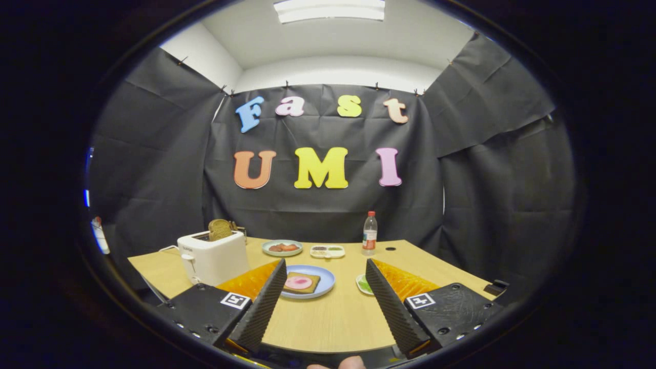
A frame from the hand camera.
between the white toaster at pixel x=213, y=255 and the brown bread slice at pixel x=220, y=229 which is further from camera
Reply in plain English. Out of the white toaster at pixel x=213, y=255 and the brown bread slice at pixel x=220, y=229, the one further from the camera is the brown bread slice.
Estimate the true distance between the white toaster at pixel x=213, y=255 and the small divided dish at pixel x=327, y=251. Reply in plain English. Going straight from the white toaster at pixel x=213, y=255 to the small divided dish at pixel x=327, y=251 covers 0.537 m.
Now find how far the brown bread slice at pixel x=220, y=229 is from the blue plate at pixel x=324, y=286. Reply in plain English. The estimated distance from the brown bread slice at pixel x=220, y=229 to the blue plate at pixel x=324, y=286 is 0.344 m.
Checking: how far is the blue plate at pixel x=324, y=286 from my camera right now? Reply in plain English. The blue plate at pixel x=324, y=286 is at a depth of 0.381 m.
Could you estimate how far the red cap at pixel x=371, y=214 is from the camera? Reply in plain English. The distance from the camera to the red cap at pixel x=371, y=214 comes out to 0.693 m.
